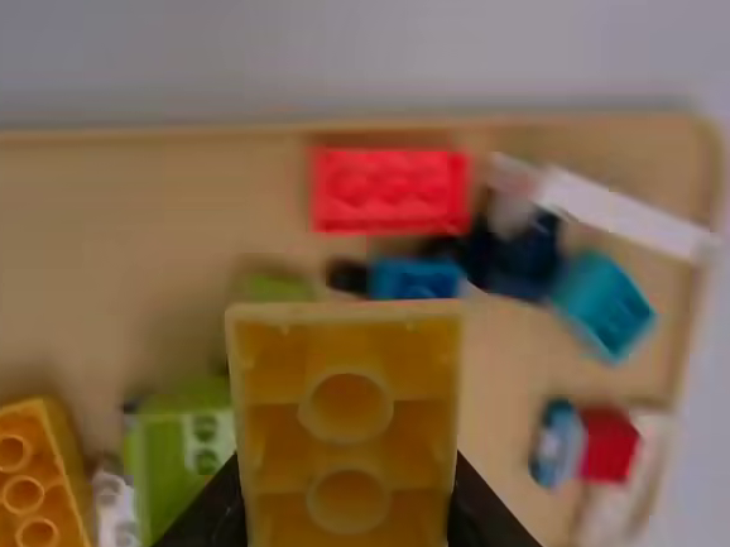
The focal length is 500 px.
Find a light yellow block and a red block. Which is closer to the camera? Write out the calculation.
Light yellow block: at (344, 388), depth: about 7.6 cm
Red block: at (369, 191), depth: about 19.3 cm
Comparison: 7.6 < 19.3
Answer: light yellow block
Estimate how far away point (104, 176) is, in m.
0.175
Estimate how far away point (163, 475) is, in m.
0.174
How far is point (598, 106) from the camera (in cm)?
22.6
